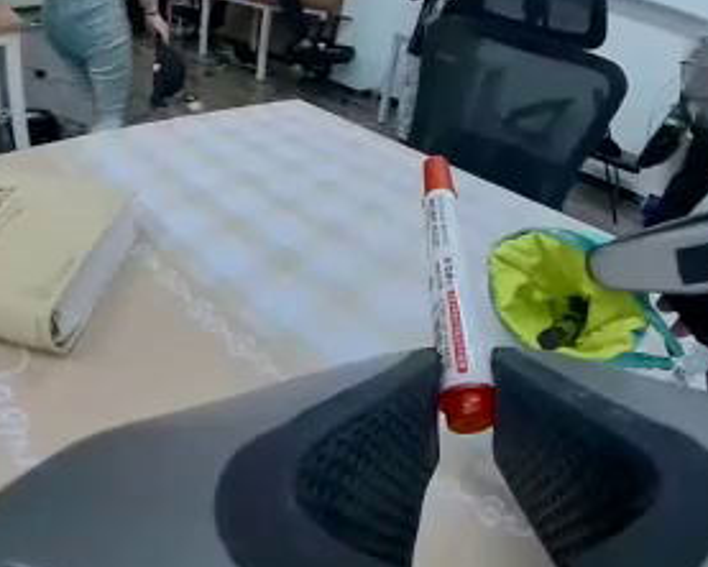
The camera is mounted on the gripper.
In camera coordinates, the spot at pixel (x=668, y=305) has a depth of 18.4 cm.
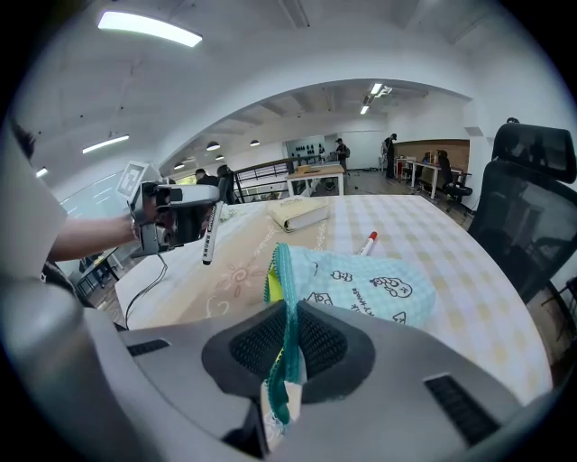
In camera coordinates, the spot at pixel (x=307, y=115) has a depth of 395.6 cm.
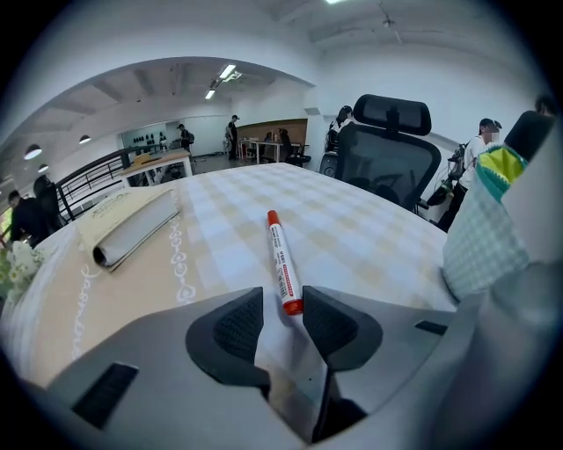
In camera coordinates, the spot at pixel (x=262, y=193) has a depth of 29.0 cm.
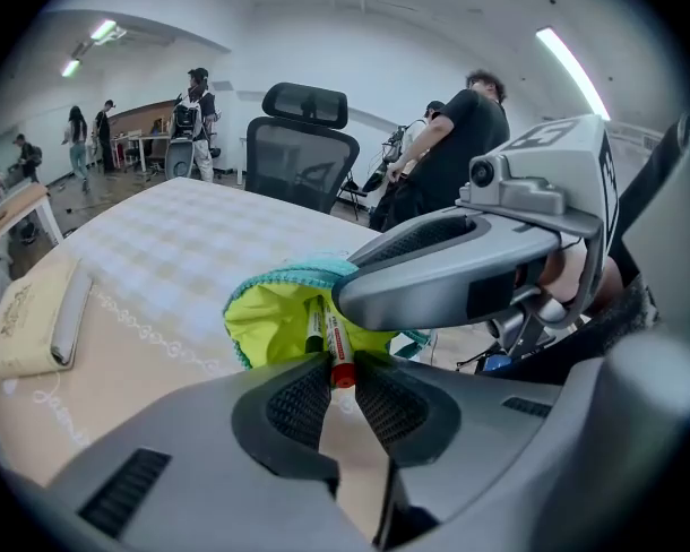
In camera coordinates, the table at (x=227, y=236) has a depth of 28.9 cm.
